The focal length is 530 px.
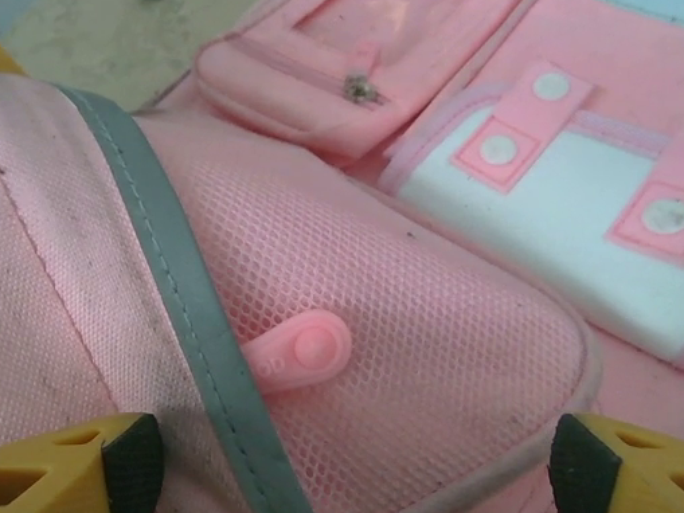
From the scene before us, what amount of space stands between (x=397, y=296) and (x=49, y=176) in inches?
3.00

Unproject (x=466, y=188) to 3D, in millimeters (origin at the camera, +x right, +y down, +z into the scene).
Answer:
(47, -25, 194)

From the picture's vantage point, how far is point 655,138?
18.2 centimetres

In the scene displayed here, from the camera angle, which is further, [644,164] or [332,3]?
[332,3]

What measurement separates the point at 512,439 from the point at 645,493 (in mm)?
41

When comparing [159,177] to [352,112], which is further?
[352,112]

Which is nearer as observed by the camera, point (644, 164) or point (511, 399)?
point (511, 399)

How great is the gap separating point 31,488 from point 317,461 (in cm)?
4.9

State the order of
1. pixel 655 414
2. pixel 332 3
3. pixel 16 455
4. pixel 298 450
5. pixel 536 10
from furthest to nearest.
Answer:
1. pixel 332 3
2. pixel 536 10
3. pixel 655 414
4. pixel 298 450
5. pixel 16 455

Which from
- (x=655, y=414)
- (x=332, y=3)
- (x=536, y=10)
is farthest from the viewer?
(x=332, y=3)

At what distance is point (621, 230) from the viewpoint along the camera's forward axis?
0.173 meters

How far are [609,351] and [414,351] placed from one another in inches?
3.98

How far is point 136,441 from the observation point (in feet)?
0.282

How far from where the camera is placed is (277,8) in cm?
29.9

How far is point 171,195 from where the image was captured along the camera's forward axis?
0.352 feet

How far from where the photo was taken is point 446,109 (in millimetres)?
211

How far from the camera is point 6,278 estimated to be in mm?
102

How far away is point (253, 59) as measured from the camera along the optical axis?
0.276 metres

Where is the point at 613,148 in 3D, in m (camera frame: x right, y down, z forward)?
(0.098, -0.039, 0.184)

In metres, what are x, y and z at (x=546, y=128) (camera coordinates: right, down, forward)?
(0.077, -0.048, 0.193)

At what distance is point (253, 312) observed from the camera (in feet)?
0.345

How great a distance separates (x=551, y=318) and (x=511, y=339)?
0.039 feet

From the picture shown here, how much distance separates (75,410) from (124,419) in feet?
0.048
